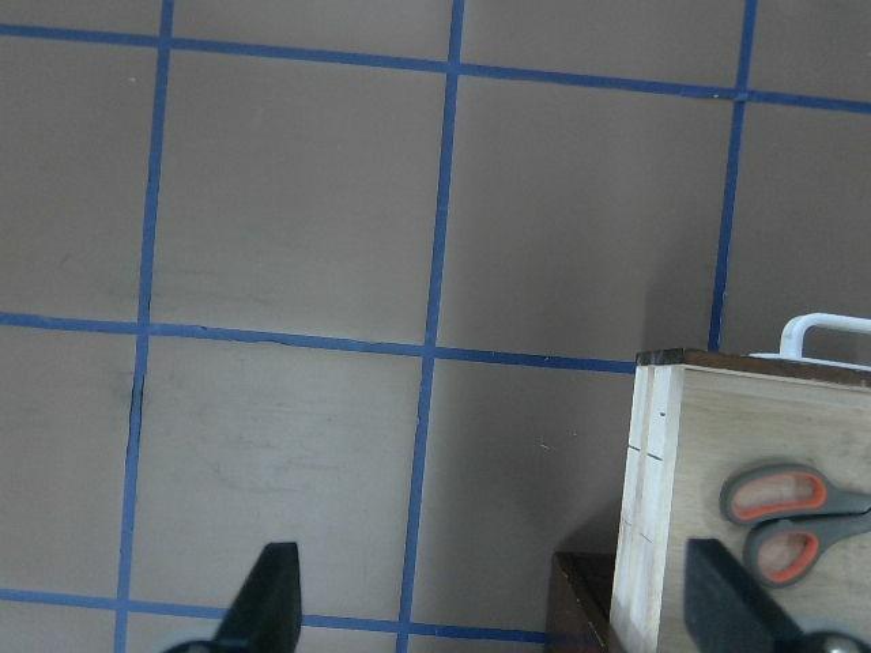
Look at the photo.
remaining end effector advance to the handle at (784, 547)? 24.7 centimeters.
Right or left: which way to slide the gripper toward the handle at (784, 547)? Right.
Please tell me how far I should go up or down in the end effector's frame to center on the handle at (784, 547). Down 11.6 centimeters.
